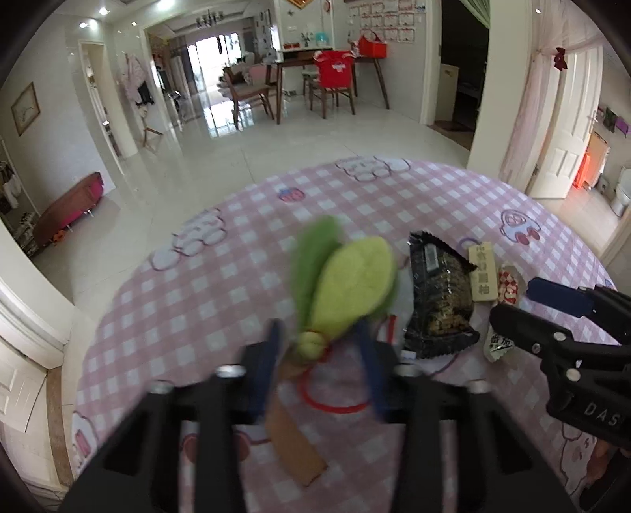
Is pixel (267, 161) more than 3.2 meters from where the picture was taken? no
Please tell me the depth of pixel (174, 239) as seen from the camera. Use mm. 192 millimeters
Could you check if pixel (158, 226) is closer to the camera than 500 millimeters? no
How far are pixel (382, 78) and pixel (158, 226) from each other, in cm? 283 centimeters
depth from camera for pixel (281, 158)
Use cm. 168 centimeters
